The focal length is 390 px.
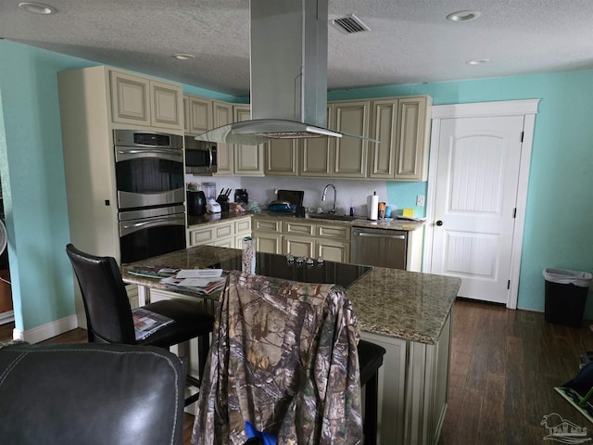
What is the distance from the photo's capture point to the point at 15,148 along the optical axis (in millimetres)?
3033

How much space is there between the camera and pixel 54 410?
0.97m

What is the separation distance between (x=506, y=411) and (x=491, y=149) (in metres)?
2.61

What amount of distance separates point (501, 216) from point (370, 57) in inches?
85.8

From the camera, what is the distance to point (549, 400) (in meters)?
2.51

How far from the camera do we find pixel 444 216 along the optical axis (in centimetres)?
434

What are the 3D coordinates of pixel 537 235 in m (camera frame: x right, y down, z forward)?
(2.45, 0.13, 3.93)

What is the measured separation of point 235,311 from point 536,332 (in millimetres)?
3363

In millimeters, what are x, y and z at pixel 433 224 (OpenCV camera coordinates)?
(1556, 26, 4410)

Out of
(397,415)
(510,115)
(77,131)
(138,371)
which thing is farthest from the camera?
(510,115)

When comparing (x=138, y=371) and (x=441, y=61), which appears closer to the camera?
(x=138, y=371)

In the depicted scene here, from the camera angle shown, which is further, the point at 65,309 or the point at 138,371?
the point at 65,309

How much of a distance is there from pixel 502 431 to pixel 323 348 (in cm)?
174

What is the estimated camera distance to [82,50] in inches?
124

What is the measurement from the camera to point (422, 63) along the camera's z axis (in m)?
3.41

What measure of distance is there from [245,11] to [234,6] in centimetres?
9

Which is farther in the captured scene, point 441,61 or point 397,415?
point 441,61

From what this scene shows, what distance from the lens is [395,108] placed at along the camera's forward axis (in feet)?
13.6

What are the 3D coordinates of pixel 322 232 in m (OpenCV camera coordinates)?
(0.30, 0.11, 4.45)

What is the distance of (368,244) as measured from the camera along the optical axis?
4.12 metres

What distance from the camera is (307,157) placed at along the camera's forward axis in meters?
4.73

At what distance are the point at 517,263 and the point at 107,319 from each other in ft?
12.8

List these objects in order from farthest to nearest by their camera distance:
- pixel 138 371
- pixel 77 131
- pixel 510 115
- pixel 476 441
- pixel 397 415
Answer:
1. pixel 510 115
2. pixel 77 131
3. pixel 476 441
4. pixel 397 415
5. pixel 138 371
